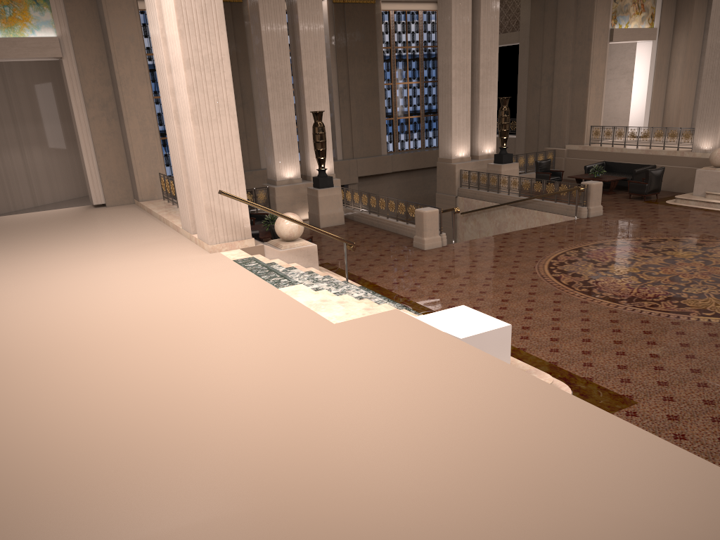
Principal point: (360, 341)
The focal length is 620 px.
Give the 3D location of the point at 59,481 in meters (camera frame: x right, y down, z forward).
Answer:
(-1.94, 0.91, 4.01)

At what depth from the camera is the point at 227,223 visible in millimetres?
9698

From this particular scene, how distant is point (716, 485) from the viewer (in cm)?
358

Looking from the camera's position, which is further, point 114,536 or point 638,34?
point 638,34

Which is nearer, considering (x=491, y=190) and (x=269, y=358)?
(x=269, y=358)

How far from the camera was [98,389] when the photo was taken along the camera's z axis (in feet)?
17.3

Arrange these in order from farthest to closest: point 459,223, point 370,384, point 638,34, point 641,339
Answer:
point 638,34 > point 459,223 > point 641,339 > point 370,384

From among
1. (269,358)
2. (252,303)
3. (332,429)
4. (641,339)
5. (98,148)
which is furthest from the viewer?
(98,148)

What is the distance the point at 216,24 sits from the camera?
8.76 metres

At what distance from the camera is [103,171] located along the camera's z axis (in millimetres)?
14458

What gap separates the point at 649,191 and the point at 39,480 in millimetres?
16683

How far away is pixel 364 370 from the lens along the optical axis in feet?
17.4

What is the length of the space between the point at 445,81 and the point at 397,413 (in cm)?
1633

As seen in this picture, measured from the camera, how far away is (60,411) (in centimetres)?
492

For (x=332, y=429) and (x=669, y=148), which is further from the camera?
(x=669, y=148)

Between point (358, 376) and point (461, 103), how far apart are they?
15.6 meters

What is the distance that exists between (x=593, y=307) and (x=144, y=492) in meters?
7.39

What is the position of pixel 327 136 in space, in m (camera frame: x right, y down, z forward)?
(-0.89, -5.56, 16.86)

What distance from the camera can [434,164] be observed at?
26393mm

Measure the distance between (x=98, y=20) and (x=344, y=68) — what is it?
1169cm

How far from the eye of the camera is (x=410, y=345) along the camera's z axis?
5778 mm

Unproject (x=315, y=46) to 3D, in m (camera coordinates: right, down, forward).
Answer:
(-1.15, -7.59, 15.97)

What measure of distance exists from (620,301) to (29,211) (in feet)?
59.5
